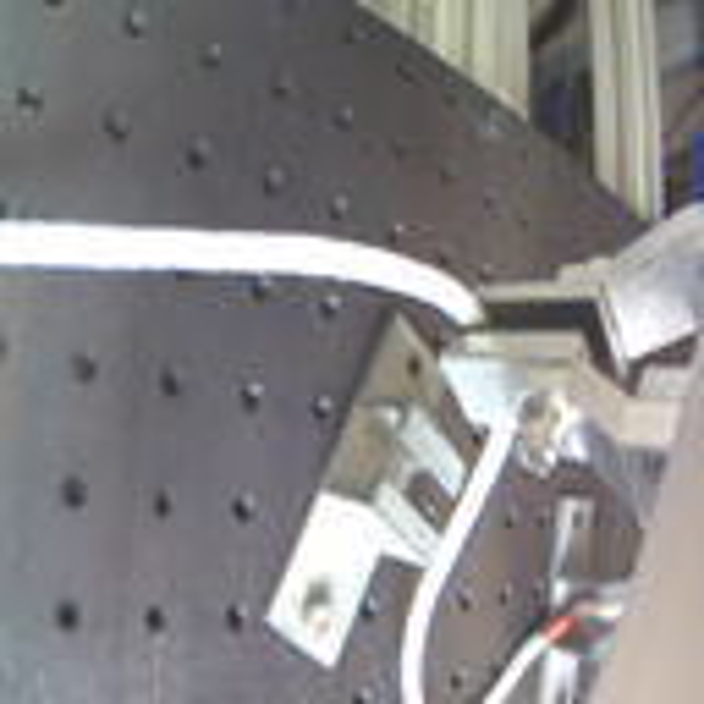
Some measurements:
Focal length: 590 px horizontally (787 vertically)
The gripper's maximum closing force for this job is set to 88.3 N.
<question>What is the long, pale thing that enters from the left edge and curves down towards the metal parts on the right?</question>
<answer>It is a thick white cable or tube.</answer>
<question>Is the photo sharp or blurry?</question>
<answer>The photo is blurry, with soft edges and little fine detail.</answer>
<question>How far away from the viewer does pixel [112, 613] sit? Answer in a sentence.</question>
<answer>I'd estimate 14.1 cm.</answer>
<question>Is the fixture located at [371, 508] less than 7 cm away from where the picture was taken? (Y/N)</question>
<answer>N</answer>
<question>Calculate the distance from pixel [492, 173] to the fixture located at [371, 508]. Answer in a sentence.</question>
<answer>My estimate is 12.9 cm.</answer>
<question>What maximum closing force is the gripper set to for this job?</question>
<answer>The maximum closing force is set to 88.3 N.</answer>
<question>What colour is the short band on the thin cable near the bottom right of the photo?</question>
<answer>Red or orange-red</answer>
